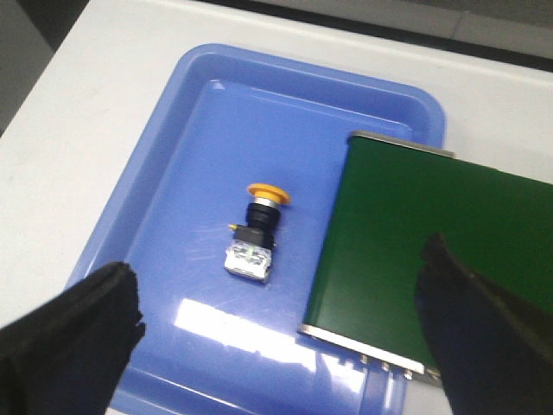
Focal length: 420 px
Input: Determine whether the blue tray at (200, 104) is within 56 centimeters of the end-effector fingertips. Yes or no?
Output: yes
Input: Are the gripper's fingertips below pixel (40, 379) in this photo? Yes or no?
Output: no
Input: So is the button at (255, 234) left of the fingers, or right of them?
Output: left
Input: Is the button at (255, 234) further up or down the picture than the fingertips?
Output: up
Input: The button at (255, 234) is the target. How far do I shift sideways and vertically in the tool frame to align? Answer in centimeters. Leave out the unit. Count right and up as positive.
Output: [-1.4, -8.3]
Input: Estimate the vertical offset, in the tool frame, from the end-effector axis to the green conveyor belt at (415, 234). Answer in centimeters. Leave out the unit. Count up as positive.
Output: -6.6
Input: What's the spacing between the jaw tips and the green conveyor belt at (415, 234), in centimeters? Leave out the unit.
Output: 21.5
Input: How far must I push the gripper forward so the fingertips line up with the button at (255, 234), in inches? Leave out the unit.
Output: 8.4
